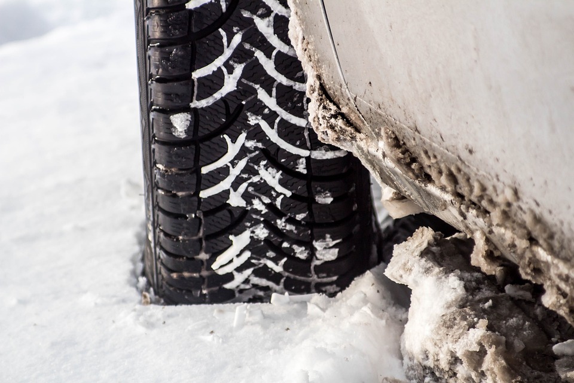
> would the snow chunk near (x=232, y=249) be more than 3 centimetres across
No.
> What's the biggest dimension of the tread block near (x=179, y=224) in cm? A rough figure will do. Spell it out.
Four centimetres.
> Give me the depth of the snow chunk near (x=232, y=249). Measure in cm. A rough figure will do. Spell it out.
Seventy-five centimetres.
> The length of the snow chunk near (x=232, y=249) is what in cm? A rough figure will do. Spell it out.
Five centimetres.
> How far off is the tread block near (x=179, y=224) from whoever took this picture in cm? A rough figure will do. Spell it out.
Seventy-four centimetres.
